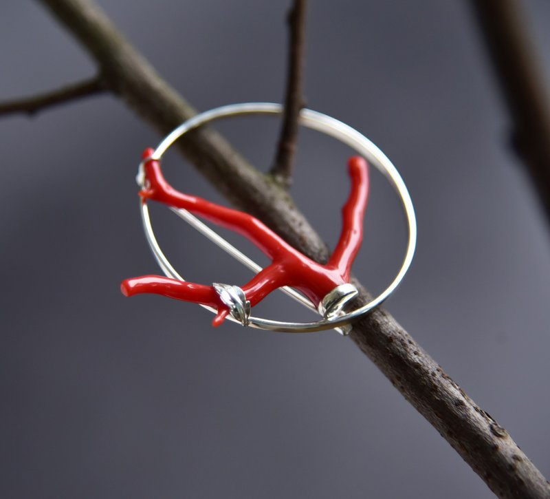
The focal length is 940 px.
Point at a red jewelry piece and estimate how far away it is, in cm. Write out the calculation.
Position in the image: (265, 241)
Opposite edges: (122, 282), (359, 243)
Apparent size = sqrt((359 - 122)**2 + (282 - 243)**2) = 240 px
True size ~ 3.3 cm
Distance from the camera = focal length * true size / apparent size = 940 * 3.3 / 240 = 12.9 cm
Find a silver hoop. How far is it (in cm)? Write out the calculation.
Position in the image: (315, 125)
Opposite edges: (152, 154), (412, 259)
Apparent size = sqrt((412 - 152)**2 + (259 - 154)**2) = 280 px
True size ~ 4.4 cm
Distance from the camera = focal length * true size / apparent size = 940 * 4.4 / 280 = 14.8 cm
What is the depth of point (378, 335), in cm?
12.1
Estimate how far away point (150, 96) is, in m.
0.154
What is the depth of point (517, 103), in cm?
9.2
